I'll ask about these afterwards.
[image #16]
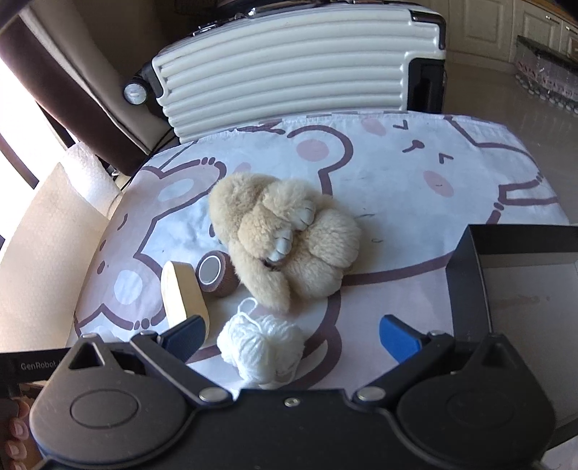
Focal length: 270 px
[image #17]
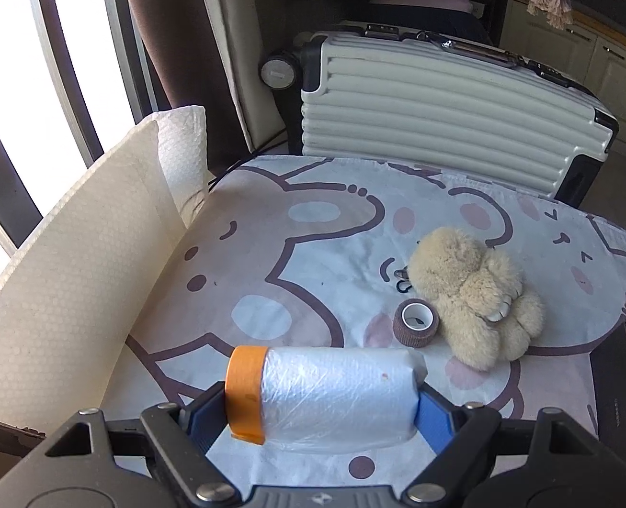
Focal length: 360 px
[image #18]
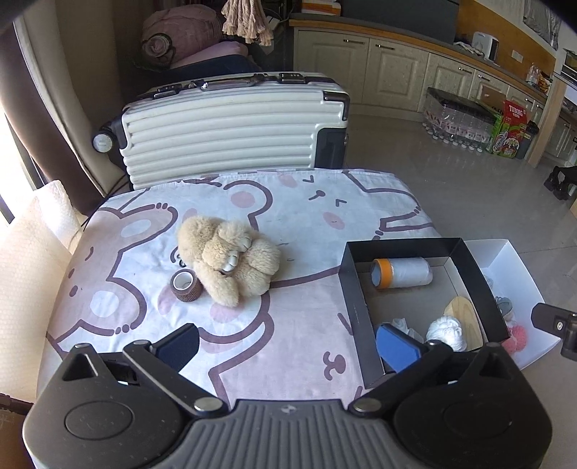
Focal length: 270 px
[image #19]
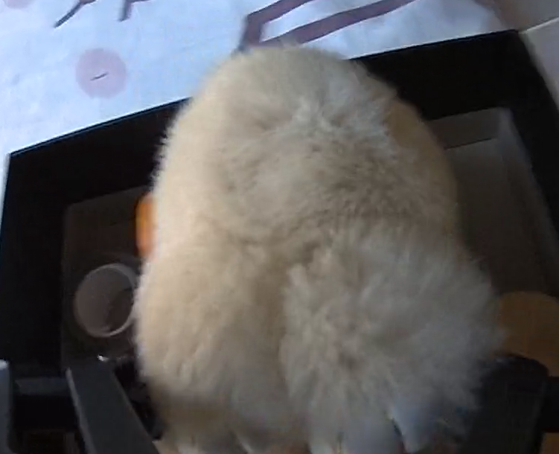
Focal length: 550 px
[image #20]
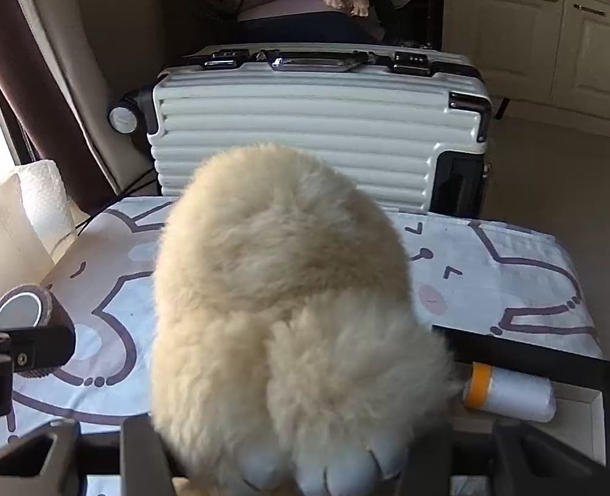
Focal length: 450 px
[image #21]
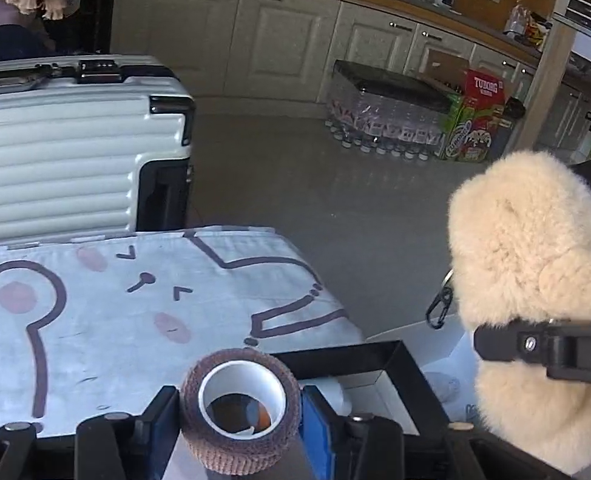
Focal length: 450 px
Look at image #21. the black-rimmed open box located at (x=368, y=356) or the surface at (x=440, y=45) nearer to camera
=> the black-rimmed open box located at (x=368, y=356)
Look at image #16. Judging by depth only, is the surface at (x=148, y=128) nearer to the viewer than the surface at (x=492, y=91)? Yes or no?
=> yes
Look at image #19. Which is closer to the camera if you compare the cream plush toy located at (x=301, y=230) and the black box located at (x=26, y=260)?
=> the cream plush toy
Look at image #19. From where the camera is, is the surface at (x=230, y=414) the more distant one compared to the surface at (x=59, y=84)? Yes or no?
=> no
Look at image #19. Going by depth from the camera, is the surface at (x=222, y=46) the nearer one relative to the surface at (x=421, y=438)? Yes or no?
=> no
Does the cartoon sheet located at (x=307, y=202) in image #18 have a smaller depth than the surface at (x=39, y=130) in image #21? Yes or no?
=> no
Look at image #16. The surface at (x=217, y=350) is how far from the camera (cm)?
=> 23.2 cm
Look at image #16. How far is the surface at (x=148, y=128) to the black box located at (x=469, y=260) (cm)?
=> 55.6 cm
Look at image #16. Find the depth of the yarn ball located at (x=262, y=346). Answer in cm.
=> 17.8 cm
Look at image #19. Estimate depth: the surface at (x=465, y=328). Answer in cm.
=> 8.6 cm
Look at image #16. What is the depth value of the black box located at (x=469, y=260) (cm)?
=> 16.9 cm
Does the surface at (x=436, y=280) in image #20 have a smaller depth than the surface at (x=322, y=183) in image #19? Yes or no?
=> no
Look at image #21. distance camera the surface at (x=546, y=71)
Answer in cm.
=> 161.7 cm
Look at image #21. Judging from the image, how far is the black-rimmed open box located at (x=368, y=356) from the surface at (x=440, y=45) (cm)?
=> 156.9 cm
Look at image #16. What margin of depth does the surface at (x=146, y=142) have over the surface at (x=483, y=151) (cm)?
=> 15.5 cm
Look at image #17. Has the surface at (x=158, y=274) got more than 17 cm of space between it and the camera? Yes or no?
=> yes
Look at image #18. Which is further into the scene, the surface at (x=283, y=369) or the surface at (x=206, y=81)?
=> the surface at (x=206, y=81)
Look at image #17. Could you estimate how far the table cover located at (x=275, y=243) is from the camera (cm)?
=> 42.3 cm
